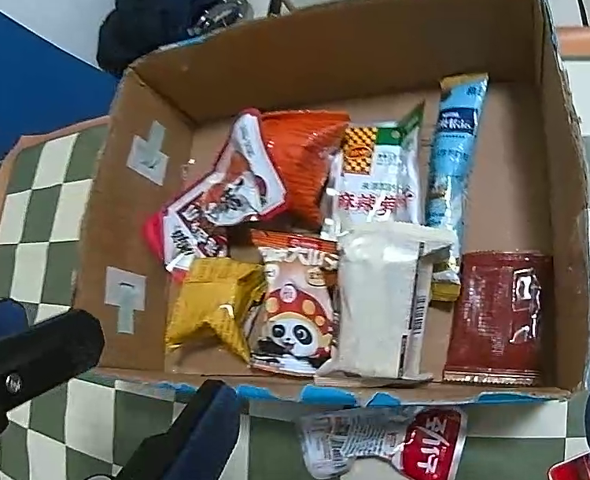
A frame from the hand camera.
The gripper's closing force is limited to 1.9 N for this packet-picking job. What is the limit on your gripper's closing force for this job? 1.9 N
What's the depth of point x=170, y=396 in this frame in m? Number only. 0.428
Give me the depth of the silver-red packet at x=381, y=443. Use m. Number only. 0.324
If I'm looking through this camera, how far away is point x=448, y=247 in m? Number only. 0.317
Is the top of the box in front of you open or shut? Open
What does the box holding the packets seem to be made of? Cardboard
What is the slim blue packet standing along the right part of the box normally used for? Holding a snack or drink mix
